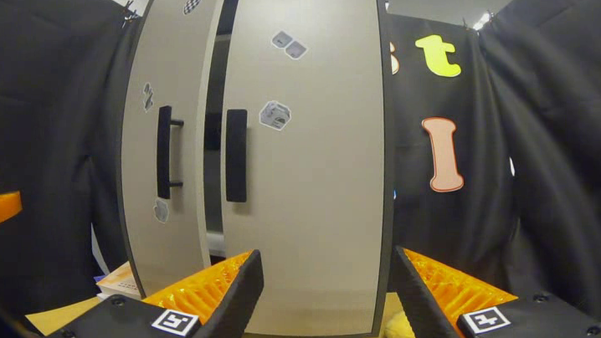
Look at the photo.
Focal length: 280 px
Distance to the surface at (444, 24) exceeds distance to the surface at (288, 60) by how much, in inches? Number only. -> 24.0
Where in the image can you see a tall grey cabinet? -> (309, 168)
